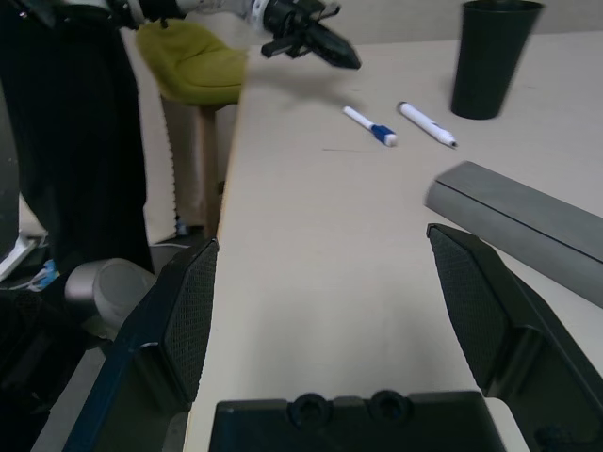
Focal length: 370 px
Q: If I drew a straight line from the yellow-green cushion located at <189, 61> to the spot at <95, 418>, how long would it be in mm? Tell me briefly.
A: About 1050 mm apart.
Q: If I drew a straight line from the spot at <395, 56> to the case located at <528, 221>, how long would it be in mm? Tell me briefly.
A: About 524 mm apart.
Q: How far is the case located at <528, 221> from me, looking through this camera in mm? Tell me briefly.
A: 261 mm, roughly.
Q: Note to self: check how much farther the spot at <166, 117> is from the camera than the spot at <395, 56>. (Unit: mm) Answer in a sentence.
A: The spot at <166, 117> is farther by 420 mm.
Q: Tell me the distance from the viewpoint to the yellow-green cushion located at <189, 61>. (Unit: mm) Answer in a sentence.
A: The depth is 973 mm.
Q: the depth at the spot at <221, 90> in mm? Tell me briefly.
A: 887 mm from the camera.
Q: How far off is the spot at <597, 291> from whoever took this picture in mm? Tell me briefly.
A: Roughly 229 mm from the viewpoint.
